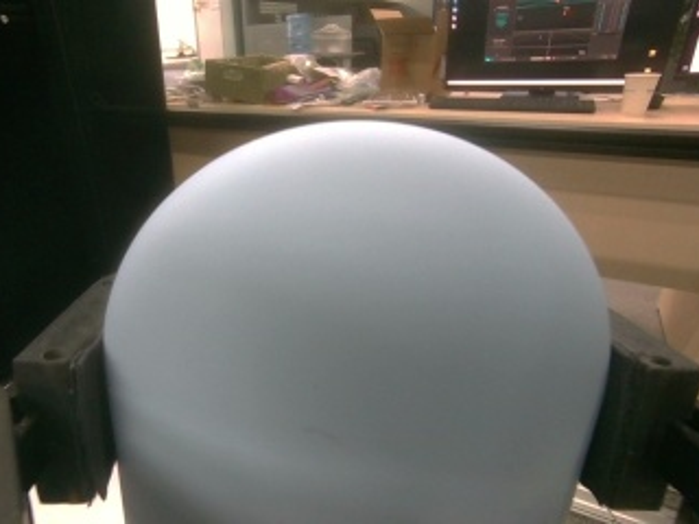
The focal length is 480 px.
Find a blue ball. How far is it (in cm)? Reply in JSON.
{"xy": [357, 328], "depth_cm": 6.3}
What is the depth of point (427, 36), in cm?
152.1
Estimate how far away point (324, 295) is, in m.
0.064
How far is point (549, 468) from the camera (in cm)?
6.9
